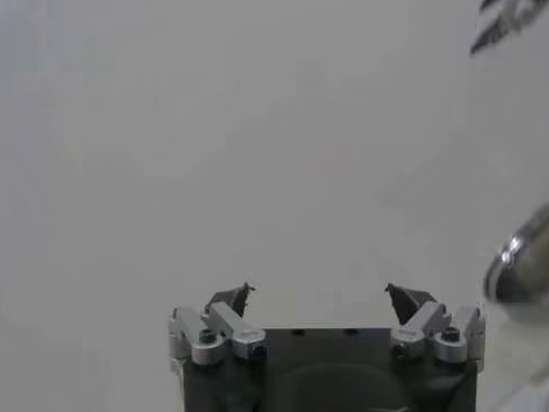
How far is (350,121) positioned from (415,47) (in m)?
0.18

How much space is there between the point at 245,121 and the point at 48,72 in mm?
417

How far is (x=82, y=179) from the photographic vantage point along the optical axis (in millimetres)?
730

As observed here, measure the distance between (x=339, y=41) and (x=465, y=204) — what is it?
0.37 metres

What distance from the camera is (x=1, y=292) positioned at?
73.3 centimetres

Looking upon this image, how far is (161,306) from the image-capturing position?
2.254ft

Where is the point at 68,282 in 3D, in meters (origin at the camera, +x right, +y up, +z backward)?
(-0.387, -0.145, -0.716)

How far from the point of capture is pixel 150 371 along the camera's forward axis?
26.76 inches

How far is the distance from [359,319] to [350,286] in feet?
0.20

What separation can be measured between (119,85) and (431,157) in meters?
0.60

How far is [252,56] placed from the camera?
705 mm

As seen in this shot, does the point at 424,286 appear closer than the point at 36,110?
Yes

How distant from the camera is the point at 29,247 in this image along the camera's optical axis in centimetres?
73.4

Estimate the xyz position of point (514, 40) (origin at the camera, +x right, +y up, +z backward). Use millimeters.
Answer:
(430, 295, -632)

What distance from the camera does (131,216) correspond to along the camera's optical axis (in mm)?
711

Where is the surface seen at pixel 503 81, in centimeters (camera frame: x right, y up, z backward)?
(40.5, 22.0, -62.6)

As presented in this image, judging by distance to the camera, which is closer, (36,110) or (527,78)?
(527,78)

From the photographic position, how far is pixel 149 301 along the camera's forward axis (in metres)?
0.69

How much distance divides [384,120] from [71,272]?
2.126ft

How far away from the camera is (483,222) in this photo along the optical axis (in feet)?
1.97
